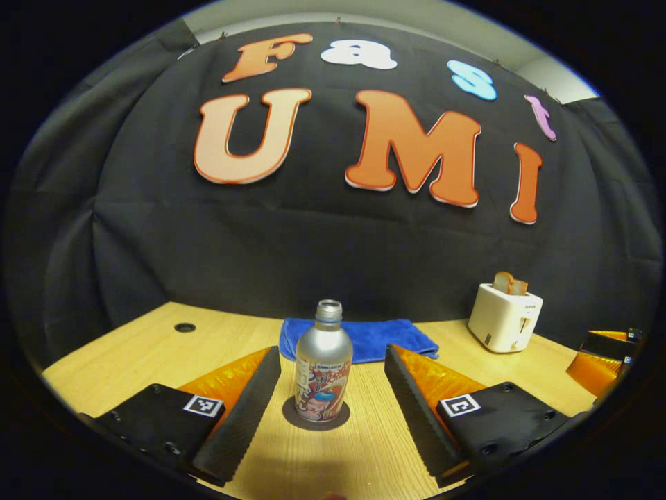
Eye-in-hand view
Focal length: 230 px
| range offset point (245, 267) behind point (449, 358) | 121 millimeters |
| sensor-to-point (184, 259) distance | 512 millimeters |
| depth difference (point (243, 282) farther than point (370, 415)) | 306 millimeters |
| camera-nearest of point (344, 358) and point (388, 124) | point (344, 358) |
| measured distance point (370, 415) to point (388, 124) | 676 millimeters |
